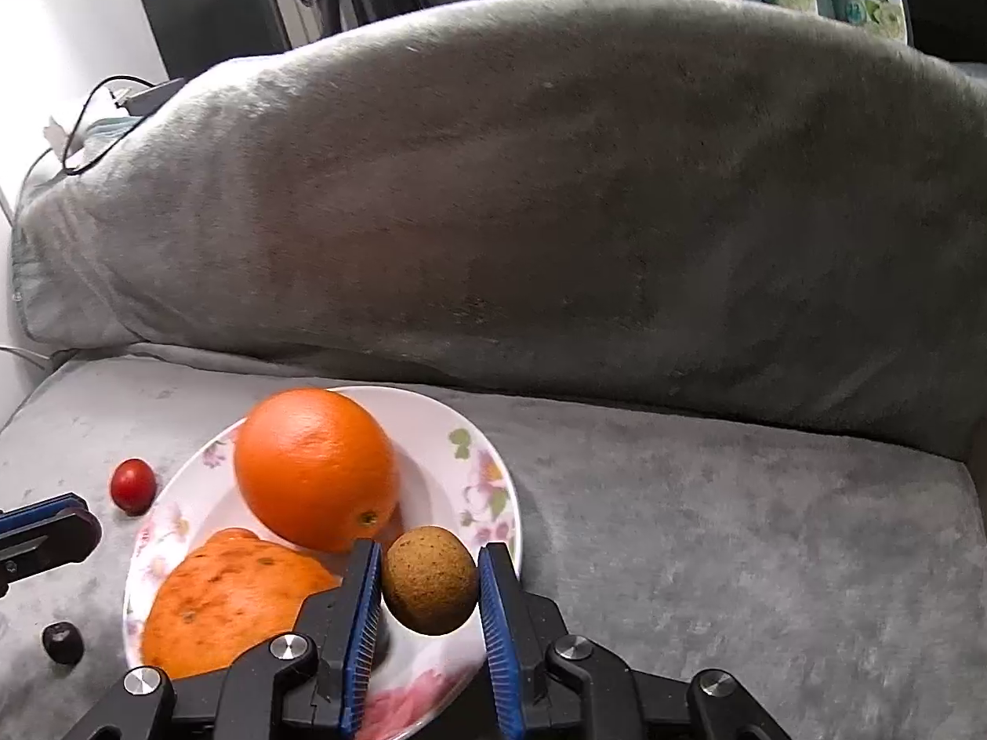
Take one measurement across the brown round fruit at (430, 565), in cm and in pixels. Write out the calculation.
Real size ≈ 2.8 cm
Endpoints: (430, 525), (430, 636)
Apparent size = 636 - 525 = 111 px
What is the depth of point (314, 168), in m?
0.199
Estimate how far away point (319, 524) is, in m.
0.175
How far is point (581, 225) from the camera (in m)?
0.180
